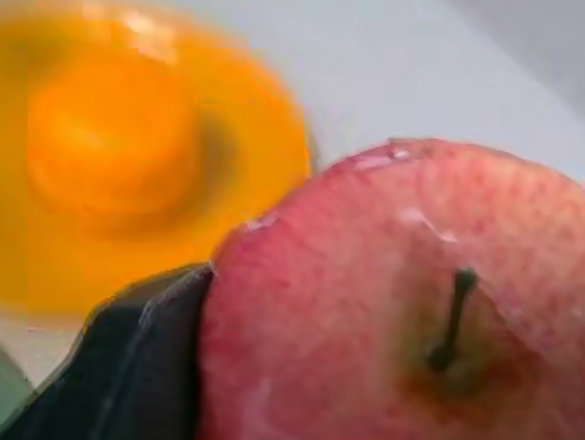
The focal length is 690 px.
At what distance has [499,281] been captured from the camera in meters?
0.078

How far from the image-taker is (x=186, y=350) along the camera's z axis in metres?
0.081

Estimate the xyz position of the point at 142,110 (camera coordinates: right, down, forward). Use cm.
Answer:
(-5.6, -4.1, 26.3)

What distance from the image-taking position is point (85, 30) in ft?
1.164

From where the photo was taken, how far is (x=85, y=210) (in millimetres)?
263

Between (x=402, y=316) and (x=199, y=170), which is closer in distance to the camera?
(x=402, y=316)

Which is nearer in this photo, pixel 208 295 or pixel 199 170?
pixel 208 295

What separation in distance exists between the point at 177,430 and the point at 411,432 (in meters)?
0.025

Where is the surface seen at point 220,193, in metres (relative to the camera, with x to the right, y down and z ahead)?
(-0.031, -0.012, 0.305)

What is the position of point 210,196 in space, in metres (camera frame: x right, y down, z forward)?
(-0.035, -0.010, 0.301)

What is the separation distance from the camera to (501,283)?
0.078 metres

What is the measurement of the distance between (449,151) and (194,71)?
10.92 inches

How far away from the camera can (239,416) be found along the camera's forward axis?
7.5 centimetres

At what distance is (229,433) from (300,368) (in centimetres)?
1.1

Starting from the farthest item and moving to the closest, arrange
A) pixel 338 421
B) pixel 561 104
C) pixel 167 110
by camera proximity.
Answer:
pixel 561 104 > pixel 167 110 > pixel 338 421

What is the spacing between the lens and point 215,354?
81 millimetres

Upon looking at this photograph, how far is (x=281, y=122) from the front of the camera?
13.22 inches

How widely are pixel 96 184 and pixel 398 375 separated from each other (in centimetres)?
20.2

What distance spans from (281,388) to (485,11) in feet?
1.584

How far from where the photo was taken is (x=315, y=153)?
1.117 ft

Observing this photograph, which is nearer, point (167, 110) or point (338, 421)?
point (338, 421)

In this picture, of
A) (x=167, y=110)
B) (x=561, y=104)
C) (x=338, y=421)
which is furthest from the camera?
(x=561, y=104)

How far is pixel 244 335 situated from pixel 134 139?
0.190m
